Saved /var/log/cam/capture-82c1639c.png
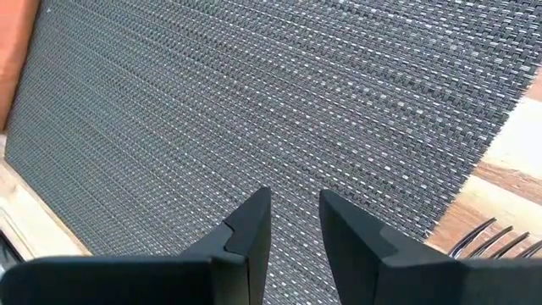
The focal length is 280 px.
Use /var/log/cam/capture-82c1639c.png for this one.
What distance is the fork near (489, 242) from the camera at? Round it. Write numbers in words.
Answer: Six inches.
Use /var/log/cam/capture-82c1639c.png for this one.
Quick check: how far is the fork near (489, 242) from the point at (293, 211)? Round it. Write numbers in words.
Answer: Four inches.
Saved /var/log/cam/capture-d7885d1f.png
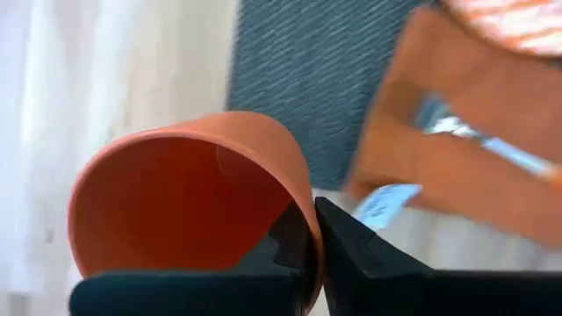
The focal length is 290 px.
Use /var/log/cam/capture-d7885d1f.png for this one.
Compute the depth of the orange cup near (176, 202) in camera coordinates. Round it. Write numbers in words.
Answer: Five inches.
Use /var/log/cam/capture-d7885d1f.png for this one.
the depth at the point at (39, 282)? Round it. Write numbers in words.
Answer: Nine inches.
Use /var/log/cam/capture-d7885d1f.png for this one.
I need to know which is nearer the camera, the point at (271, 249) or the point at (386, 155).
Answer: The point at (271, 249).
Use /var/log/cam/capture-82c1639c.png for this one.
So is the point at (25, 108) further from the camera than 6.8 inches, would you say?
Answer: Yes.
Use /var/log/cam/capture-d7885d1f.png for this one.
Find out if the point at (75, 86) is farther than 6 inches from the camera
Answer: Yes.
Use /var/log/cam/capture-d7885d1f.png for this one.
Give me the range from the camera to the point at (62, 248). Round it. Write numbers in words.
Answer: Nine inches.
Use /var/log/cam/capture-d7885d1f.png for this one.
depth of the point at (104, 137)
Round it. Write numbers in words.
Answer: Eight inches.
